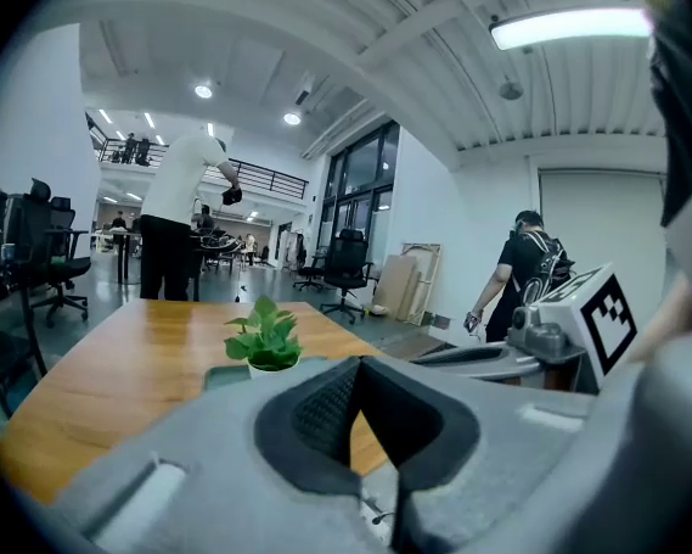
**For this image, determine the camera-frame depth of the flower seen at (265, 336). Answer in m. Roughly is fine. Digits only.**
0.4

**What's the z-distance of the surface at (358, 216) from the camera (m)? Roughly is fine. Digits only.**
4.7

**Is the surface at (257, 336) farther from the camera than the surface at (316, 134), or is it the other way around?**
surface at (316, 134)

